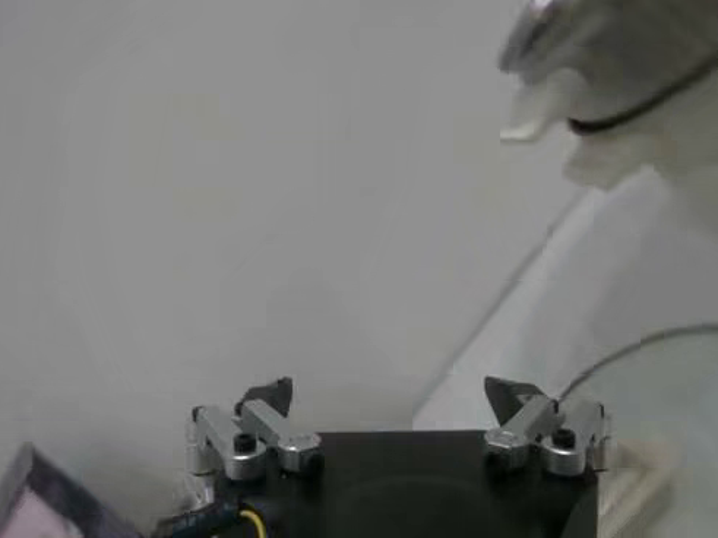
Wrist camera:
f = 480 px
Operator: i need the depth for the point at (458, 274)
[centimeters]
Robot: About 68.3 centimeters.
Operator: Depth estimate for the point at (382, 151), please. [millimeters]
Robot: About 649 millimeters.
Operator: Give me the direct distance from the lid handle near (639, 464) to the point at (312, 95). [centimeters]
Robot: About 54.4 centimeters.
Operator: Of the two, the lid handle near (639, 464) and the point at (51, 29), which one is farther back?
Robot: The point at (51, 29).
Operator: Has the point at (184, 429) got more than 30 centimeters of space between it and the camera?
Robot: Yes.
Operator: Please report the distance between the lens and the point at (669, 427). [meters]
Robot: About 0.314 meters.
